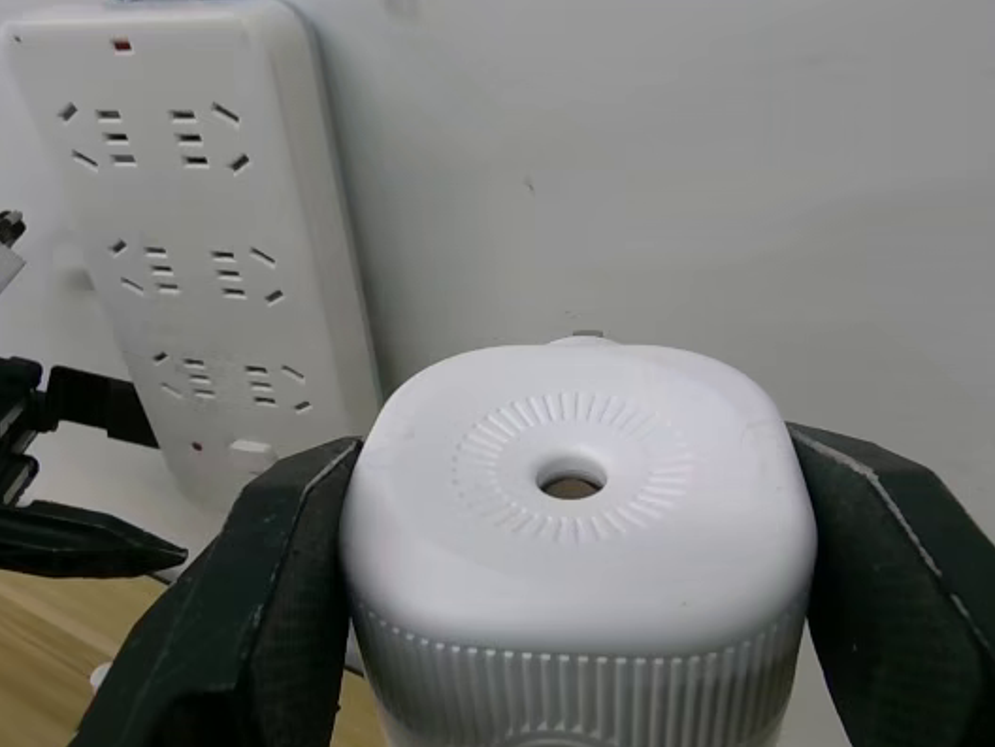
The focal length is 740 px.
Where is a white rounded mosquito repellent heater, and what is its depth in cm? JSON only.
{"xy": [577, 523], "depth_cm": 8.3}
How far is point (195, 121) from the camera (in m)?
0.178
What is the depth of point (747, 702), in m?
0.075
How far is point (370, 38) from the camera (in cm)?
17.1
